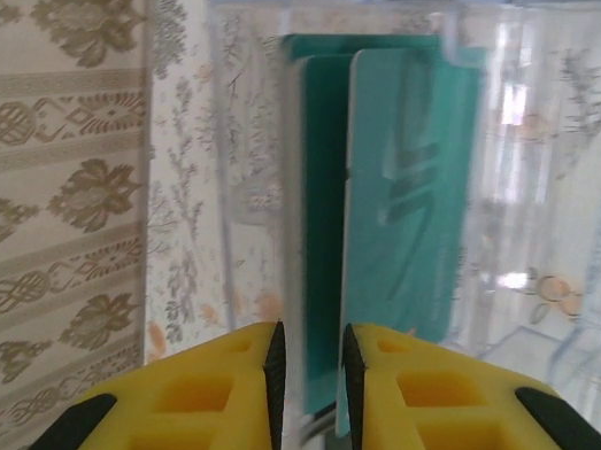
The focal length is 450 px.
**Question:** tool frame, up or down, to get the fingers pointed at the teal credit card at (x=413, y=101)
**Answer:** up

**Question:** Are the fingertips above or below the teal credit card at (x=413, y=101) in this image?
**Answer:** below

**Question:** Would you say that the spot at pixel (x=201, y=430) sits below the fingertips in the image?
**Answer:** yes

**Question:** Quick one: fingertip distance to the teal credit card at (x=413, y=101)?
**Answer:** 5.5cm

